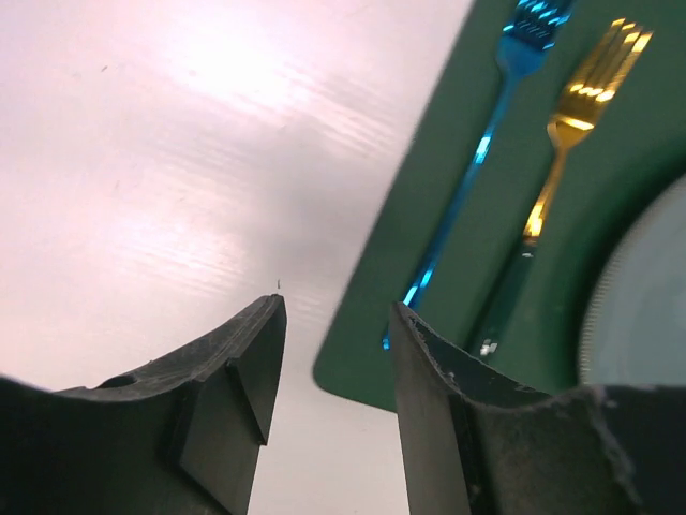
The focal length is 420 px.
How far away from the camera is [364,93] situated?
20.4 cm

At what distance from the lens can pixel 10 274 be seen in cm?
21.0

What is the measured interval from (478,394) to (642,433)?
39 millimetres

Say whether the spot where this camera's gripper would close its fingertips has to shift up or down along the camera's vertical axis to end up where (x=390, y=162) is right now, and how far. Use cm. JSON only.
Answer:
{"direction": "up", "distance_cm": 6.7}

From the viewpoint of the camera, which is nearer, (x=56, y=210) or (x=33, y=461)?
(x=33, y=461)

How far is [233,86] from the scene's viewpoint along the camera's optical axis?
0.197 meters

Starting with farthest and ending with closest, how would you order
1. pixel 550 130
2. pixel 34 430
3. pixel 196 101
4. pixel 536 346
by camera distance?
1. pixel 536 346
2. pixel 550 130
3. pixel 196 101
4. pixel 34 430

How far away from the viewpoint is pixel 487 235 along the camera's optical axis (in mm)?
231

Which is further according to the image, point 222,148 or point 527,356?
point 527,356

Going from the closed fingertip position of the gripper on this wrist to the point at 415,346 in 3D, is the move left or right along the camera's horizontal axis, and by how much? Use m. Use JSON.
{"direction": "right", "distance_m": 0.021}

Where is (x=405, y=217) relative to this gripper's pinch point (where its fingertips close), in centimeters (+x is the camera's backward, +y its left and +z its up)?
(-7.3, -3.5, 4.0)

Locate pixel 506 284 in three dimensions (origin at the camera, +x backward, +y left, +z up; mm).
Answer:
(-233, -89, -13)

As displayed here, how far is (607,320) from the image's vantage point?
9.27 inches

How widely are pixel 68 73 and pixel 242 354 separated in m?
0.173

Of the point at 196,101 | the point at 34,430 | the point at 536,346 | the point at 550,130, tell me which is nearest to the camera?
the point at 34,430

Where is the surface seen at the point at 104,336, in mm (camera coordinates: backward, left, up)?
(-224, 131, -40)

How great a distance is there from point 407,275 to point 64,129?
183 millimetres

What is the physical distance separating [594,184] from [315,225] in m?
0.155

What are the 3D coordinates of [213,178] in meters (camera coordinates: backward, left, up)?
(-0.207, 0.066, 0.041)

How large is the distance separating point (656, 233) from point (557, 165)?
2.63 inches

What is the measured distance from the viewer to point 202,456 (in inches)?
2.95

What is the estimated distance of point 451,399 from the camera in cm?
6.5

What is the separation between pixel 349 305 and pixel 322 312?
0.053 ft

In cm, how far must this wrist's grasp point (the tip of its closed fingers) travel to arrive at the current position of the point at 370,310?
8.8

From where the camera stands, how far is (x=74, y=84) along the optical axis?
189 mm

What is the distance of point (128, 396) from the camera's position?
0.199 feet

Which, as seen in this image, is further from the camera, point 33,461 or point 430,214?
point 430,214
